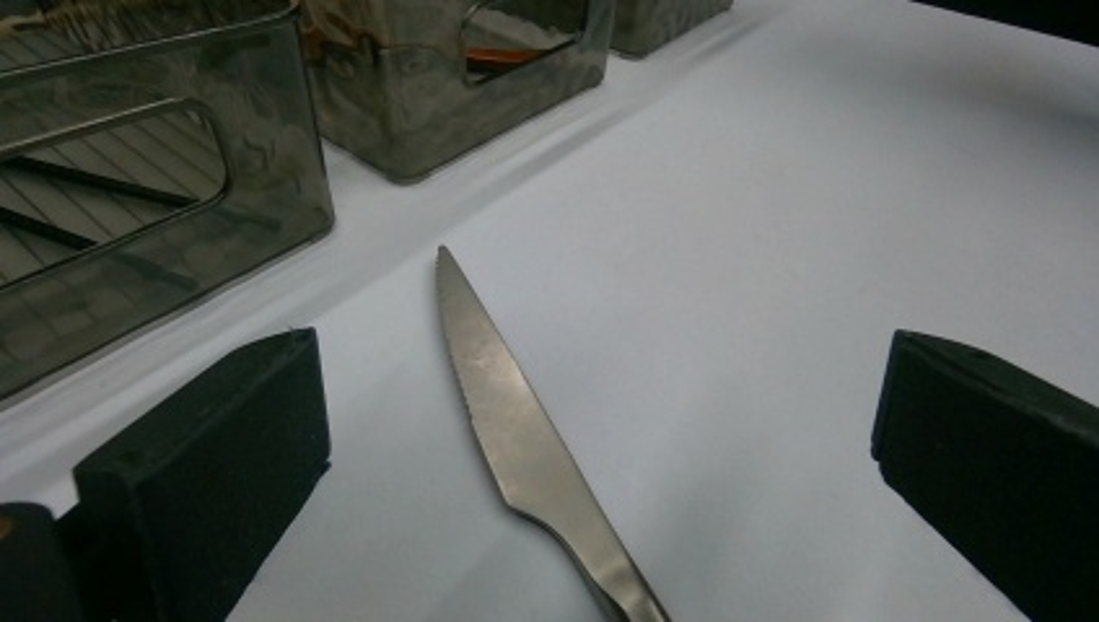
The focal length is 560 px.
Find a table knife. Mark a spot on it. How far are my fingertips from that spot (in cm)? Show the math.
Where the fingertips would meet: at (597, 348), depth: about 11.4 cm
Table knife: at (511, 428), depth: about 15.6 cm
Ahead = object depth - fingertip depth = 15.6 - 11.4 = 4.2 cm
Right of the fingertips: about -2.0 cm
Down from the fingertips: about 2.5 cm
Distance = sqrt(ahead^2 + right^2 + down^2) = sqrt(4.2^2 + (-2.0)^2 + 2.5^2) = 5.3 cm
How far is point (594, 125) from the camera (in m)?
0.280
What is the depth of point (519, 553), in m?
0.136
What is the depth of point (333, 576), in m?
0.128
